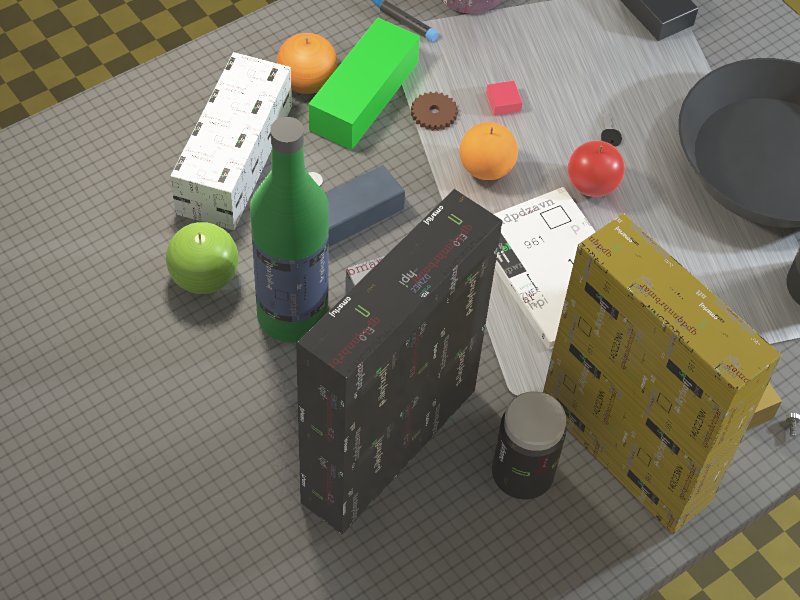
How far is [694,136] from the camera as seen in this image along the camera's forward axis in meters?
1.770

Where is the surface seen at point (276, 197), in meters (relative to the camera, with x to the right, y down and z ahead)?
(-0.116, -0.096, 1.428)

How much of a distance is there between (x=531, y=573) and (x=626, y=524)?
0.363ft

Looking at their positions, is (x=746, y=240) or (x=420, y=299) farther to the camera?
(x=746, y=240)

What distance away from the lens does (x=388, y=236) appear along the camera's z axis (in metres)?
1.686

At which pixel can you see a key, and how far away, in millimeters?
[610, 132], 1775 millimeters

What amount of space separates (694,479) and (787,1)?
180.1 cm

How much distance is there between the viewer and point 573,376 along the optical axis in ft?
4.864

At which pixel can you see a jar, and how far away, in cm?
[529, 445], 142.1 cm

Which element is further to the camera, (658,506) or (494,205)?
(494,205)

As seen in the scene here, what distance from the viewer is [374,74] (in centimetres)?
175.3

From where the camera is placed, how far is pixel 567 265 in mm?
1652

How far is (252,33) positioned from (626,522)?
0.759 m

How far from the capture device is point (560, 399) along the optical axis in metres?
1.532

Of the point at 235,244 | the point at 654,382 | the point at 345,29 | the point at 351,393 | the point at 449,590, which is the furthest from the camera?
the point at 345,29

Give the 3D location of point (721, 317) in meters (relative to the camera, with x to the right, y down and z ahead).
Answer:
(0.275, 0.015, 1.303)

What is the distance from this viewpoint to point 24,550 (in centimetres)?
146.1

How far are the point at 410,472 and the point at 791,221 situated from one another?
1.680 ft

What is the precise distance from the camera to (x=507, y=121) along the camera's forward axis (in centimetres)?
178.3
